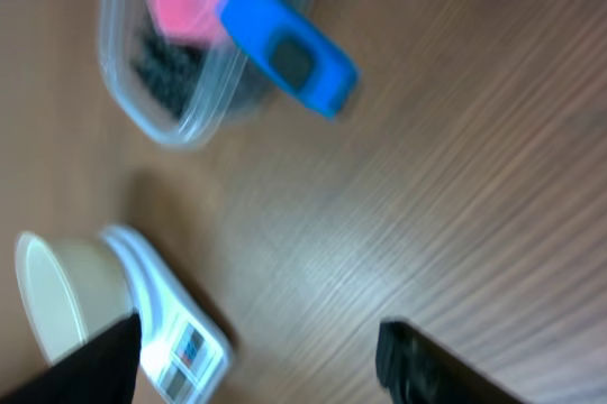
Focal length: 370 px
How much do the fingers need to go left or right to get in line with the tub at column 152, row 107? 8 centimetres left
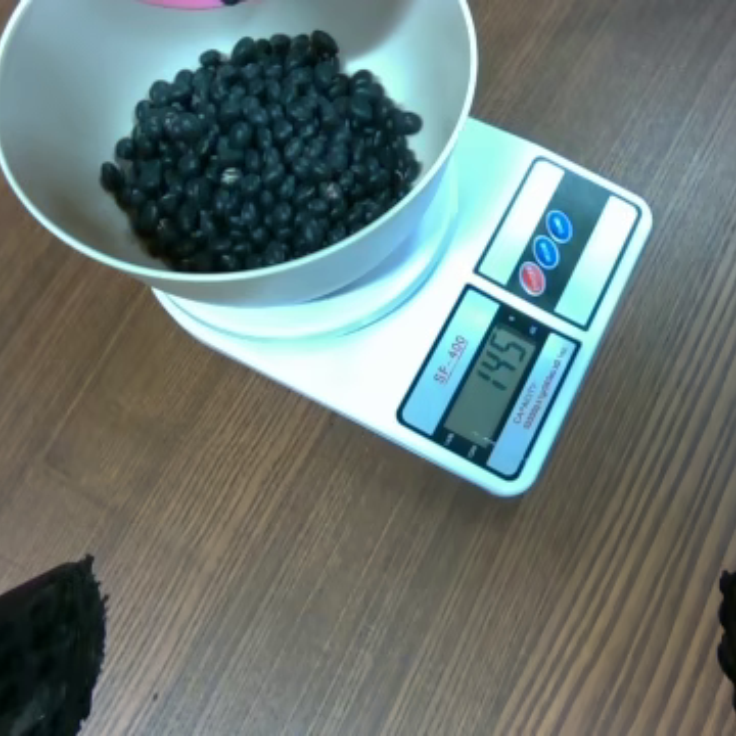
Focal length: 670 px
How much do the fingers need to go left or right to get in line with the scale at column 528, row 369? 4 centimetres right
